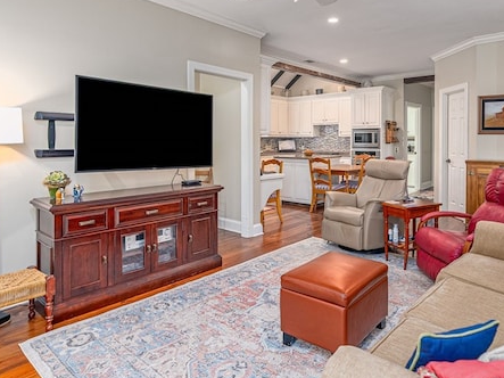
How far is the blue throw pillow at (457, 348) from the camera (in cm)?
100.8
